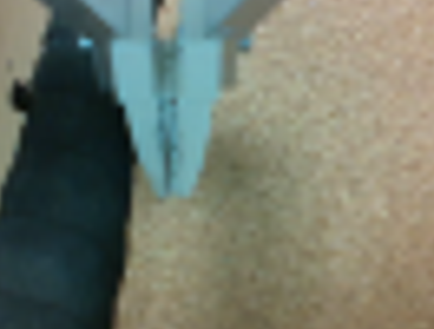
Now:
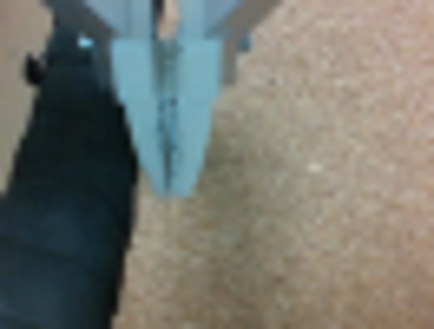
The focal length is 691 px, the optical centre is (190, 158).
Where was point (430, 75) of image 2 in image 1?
[276, 77]
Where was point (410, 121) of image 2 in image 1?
[250, 124]
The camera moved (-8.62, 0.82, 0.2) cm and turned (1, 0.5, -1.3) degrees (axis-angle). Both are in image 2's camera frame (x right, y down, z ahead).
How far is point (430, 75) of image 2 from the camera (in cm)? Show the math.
Match in image 1: (276, 77)
Lens distortion: small
With the camera's turn undone = (276, 77) rotated by (-1, -0.5, 1.3) degrees = (271, 91)
Disparity in x = 271 − 430 = -159 px
Pixels from centre = 271 − 190 = 81 px
Depth = (focal length × move right − pixels from centre × move ahead) ÷ disparity = (691 × (-8.62) − 81 × 0.2) ÷ (-159) = (-5956.42 − 16.2) ÷ (-159) = -5972.62 ÷ (-159) = 37.6 cm
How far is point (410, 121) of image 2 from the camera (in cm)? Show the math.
Match in image 1: (250, 124)
Lens distortion: small
With the camera's turn undone = (250, 124) rotated by (-1, -0.5, 1.3) degrees = (245, 137)
Disparity in x = 245 − 410 = -165 px
Pixels from centre = 245 − 190 = 55 px
Depth = (focal length × move right − pixels from centre × move ahead) ÷ disparity = (691 × (-8.62) − 55 × 0.2) ÷ (-165) = (-5956.42 − 11) ÷ (-165) = -5967.42 ÷ (-165) = 36.2 cm
